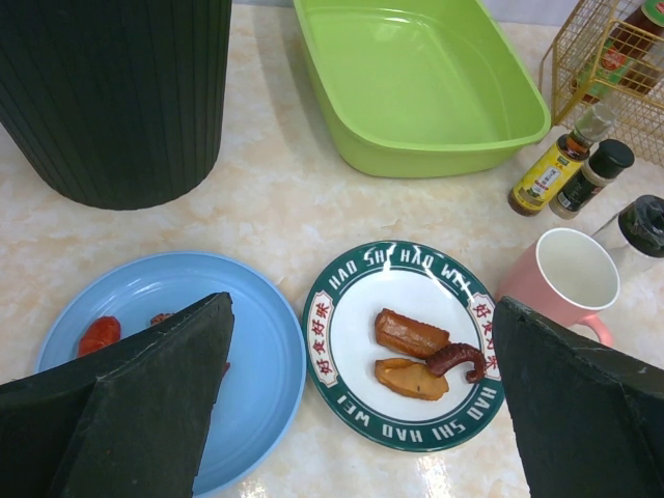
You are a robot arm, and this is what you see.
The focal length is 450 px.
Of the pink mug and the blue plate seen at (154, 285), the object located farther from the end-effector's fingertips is the pink mug.
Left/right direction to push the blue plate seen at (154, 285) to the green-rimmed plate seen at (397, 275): right.
